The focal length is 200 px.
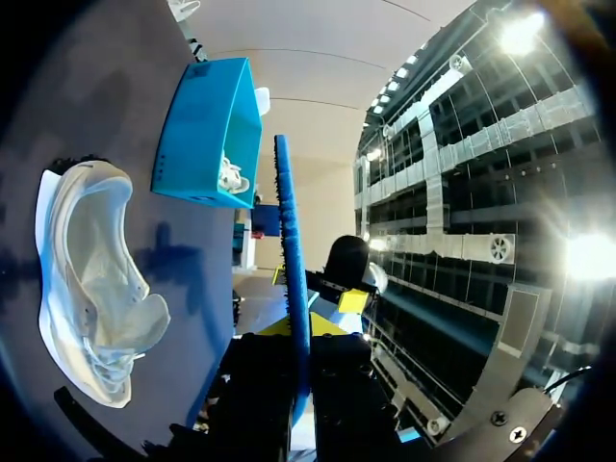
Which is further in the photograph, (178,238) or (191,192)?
(178,238)

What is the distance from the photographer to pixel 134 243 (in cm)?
24.8

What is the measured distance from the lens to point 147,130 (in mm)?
232

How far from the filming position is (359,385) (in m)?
0.060

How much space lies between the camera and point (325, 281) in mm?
310

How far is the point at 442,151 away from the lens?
13.636ft

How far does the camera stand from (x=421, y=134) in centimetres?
478.6

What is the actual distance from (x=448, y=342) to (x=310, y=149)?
17.520ft

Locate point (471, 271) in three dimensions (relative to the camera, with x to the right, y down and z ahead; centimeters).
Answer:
(388.8, 84.5, 357.7)

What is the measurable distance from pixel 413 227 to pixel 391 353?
165.79 inches

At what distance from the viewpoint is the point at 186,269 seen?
0.459 m

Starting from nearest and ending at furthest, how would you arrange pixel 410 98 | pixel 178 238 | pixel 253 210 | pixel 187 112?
pixel 187 112 < pixel 178 238 < pixel 253 210 < pixel 410 98

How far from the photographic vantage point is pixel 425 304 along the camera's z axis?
4.806 meters

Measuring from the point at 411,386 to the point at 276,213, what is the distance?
645.1cm

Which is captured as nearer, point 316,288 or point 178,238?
point 316,288

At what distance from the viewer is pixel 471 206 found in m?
3.684

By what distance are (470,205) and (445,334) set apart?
3.240m

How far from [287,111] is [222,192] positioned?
7.621 feet

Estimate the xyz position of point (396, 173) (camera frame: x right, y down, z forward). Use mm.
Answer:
(3009, -2083, 6121)

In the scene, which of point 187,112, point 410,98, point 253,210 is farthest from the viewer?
point 410,98

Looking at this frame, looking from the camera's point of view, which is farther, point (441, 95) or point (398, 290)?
point (398, 290)

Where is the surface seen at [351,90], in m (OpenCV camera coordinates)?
(0.495, -1.571, 1.758)

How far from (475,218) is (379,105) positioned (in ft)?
16.411
